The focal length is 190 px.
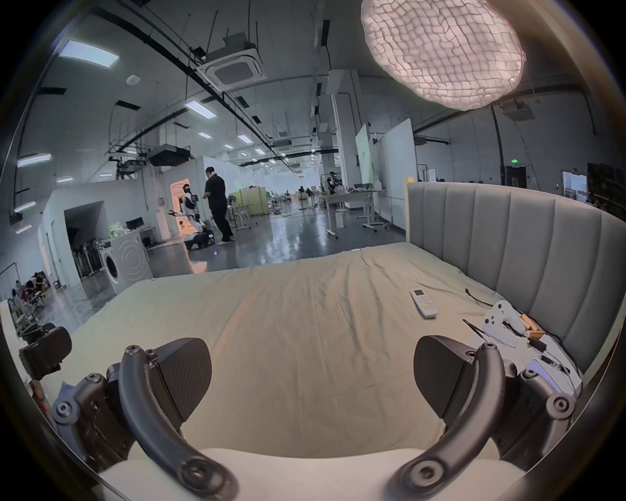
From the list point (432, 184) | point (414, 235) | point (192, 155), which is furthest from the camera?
point (192, 155)

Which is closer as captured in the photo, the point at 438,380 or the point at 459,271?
the point at 438,380

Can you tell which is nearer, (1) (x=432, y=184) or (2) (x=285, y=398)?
(2) (x=285, y=398)

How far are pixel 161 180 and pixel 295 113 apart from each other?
19.983 feet

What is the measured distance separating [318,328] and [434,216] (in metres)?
0.695

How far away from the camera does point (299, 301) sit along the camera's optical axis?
61.7cm

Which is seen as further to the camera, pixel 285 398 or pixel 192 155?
pixel 192 155

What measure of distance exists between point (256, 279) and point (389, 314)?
59.9cm

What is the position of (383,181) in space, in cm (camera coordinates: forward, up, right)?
(347.4, 141.5, 143.9)

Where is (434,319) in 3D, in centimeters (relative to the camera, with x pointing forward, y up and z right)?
(41.6, -18.9, 33.3)

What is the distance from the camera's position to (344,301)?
583mm

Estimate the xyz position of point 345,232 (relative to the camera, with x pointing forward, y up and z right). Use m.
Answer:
(3.411, 0.341, 0.606)

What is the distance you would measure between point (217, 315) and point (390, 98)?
826.0 cm

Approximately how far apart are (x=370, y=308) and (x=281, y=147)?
7.753m

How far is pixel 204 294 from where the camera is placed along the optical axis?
2.396 feet

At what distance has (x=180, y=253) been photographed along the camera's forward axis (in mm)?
3806

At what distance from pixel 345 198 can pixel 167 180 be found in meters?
7.228

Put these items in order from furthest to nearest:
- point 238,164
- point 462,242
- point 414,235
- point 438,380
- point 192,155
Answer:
point 238,164
point 192,155
point 414,235
point 462,242
point 438,380

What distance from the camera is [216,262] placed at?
281.2cm

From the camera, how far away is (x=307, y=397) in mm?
285

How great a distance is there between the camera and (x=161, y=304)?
652 mm

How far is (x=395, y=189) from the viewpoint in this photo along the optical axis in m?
2.929

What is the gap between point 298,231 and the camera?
13.174ft
